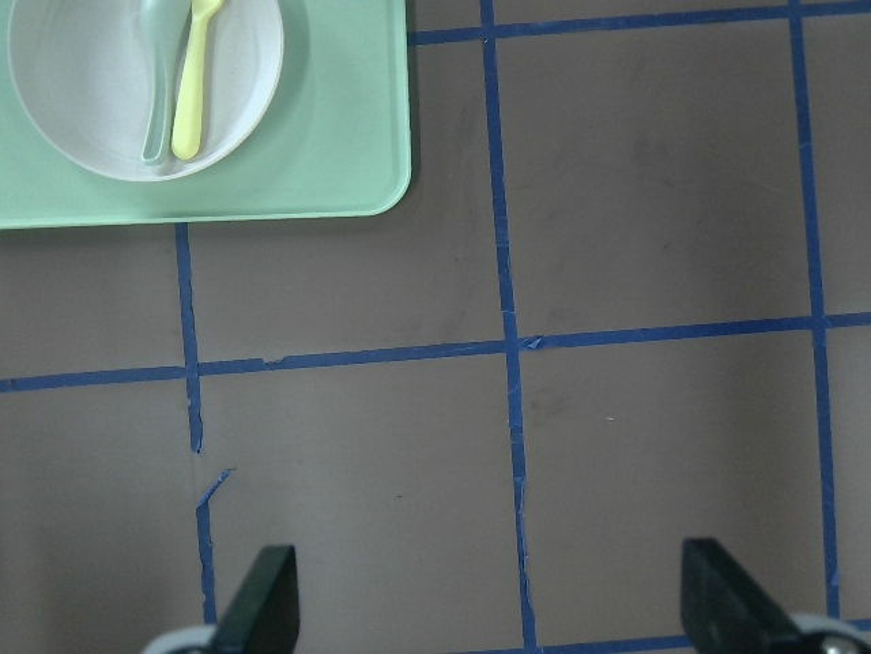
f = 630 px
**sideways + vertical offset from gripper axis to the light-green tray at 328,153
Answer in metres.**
Move the gripper 0.098 metres left and 0.157 metres up.

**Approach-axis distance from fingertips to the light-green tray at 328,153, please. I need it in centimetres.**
33.6 centimetres forward.

